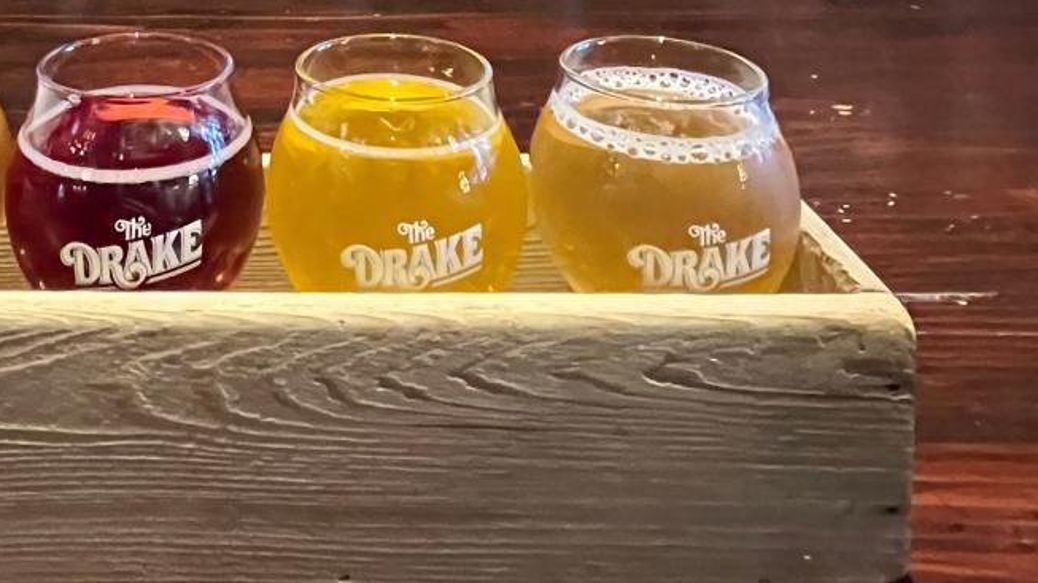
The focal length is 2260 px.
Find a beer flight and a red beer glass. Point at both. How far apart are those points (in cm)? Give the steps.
Beer flight: at (320, 196), depth ≈ 61.2 cm
Red beer glass: at (134, 169), depth ≈ 60.6 cm
Gap in the image plane ≈ 5.1 cm
Depth gap = 61.2 - 60.6 = 0.6 cm
Total distance = sqrt(gap in the image plane^2 + depth gap^2) = sqrt(5.1^2 + 0.6^2) = 5.1 cm
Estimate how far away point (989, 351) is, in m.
0.643
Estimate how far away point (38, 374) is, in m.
0.573
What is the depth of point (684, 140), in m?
0.611
